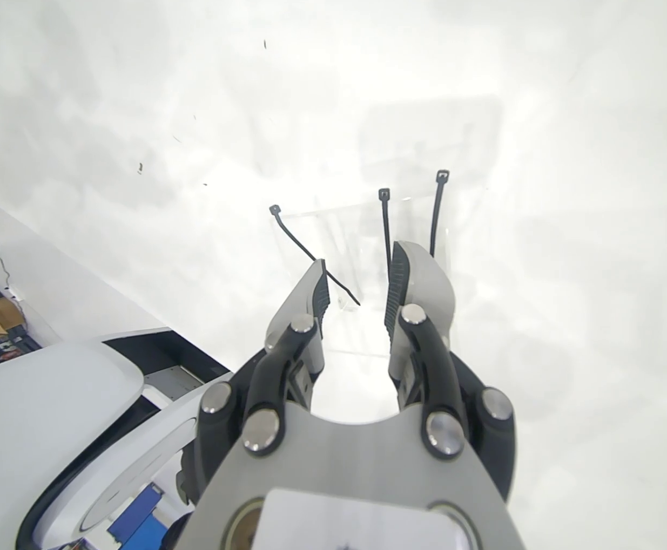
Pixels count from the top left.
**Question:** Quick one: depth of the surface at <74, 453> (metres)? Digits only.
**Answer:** 0.320

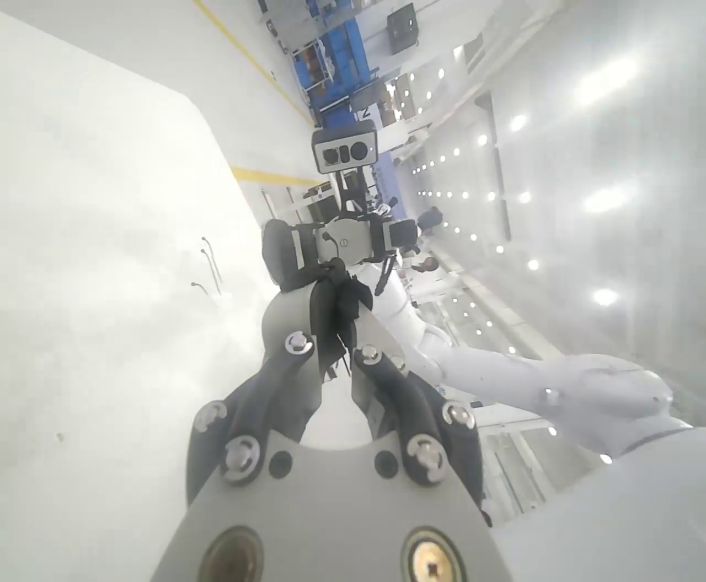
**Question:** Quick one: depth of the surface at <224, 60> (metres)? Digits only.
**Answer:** 2.281

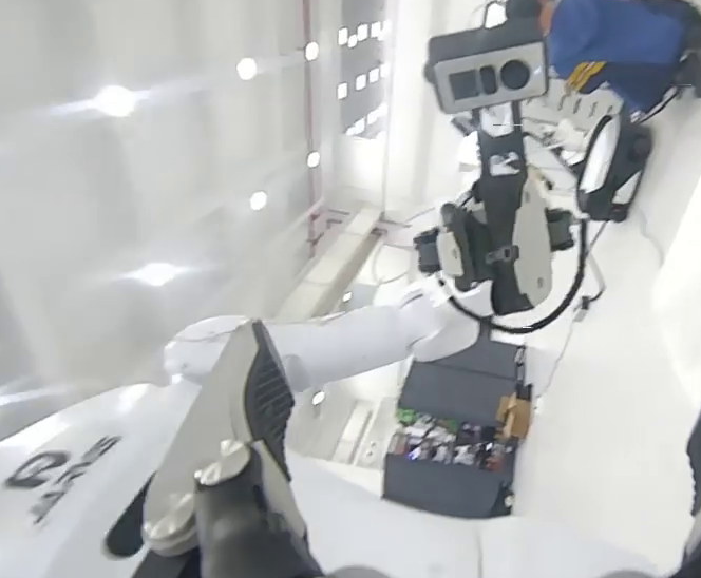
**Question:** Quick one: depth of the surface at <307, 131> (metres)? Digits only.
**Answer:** 7.569

